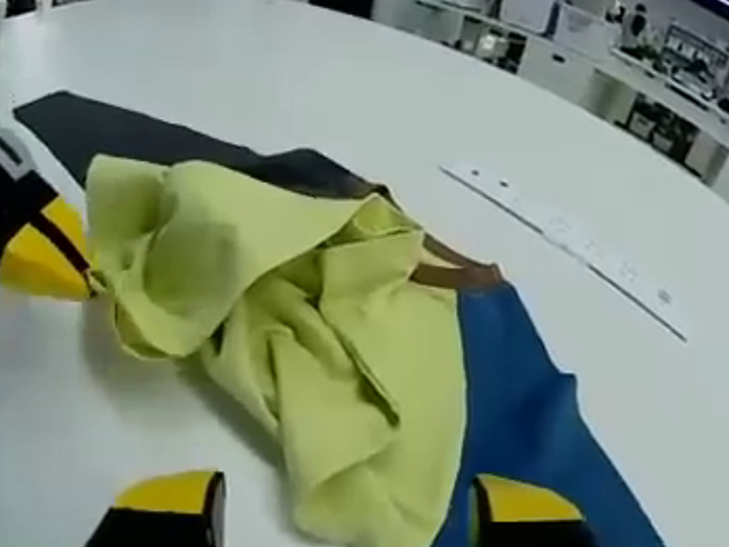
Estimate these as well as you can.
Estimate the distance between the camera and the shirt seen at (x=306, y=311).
The camera is 243 mm from the shirt seen at (x=306, y=311).
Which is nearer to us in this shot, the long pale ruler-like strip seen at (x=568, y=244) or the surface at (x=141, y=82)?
Should be the long pale ruler-like strip seen at (x=568, y=244).
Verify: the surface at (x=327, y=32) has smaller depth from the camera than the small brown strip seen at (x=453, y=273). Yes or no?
no
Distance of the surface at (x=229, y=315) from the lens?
Depth: 196 mm.
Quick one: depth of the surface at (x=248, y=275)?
Estimated at 184 mm.
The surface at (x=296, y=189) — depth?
Depth: 344 mm.
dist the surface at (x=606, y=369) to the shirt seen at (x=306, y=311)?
Just about 205 mm.
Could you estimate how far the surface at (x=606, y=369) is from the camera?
I'd estimate 267 mm.
